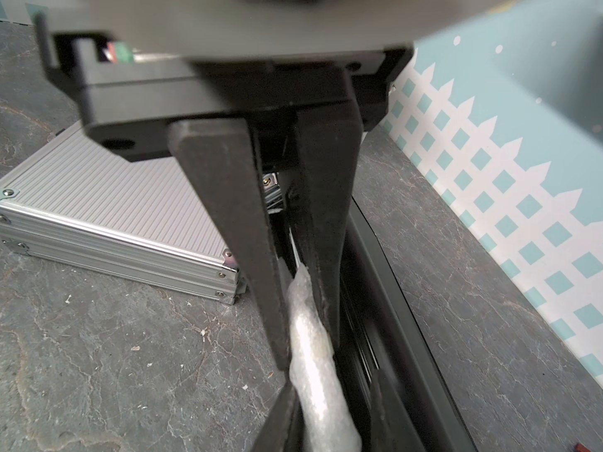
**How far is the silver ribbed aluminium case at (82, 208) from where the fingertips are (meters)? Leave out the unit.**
0.273

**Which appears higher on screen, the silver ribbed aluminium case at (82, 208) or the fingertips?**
the silver ribbed aluminium case at (82, 208)

